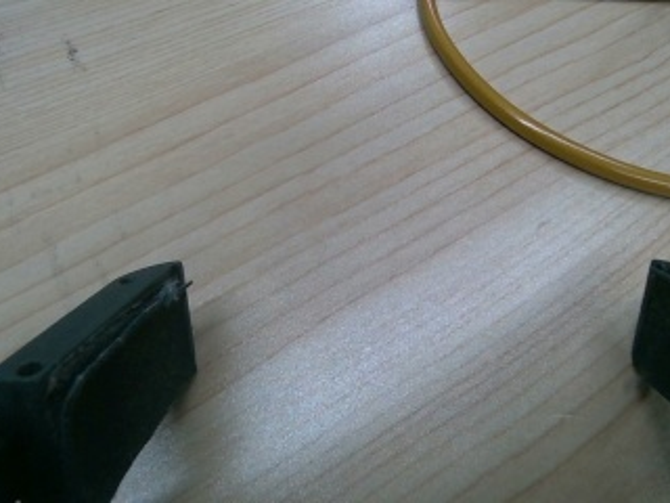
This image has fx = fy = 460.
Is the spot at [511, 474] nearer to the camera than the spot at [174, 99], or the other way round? The spot at [511, 474]
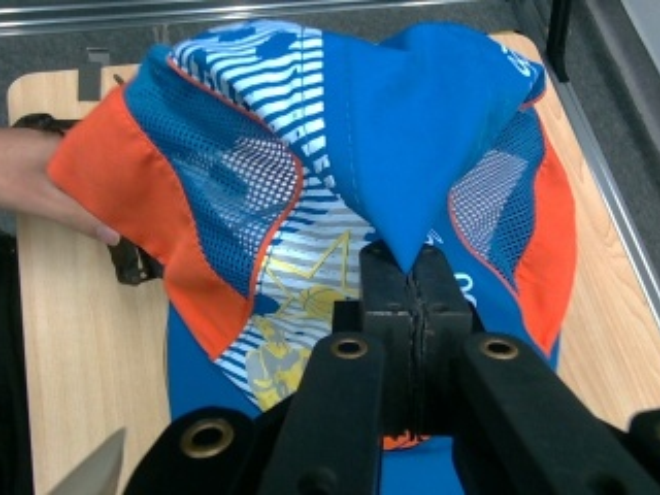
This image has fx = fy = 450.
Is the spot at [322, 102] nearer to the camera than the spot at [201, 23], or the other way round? The spot at [322, 102]
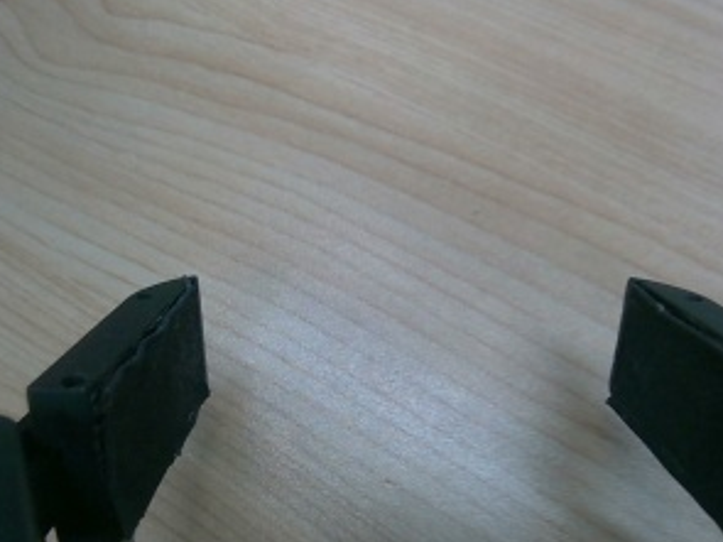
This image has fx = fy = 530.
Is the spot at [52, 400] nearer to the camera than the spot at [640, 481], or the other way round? The spot at [52, 400]
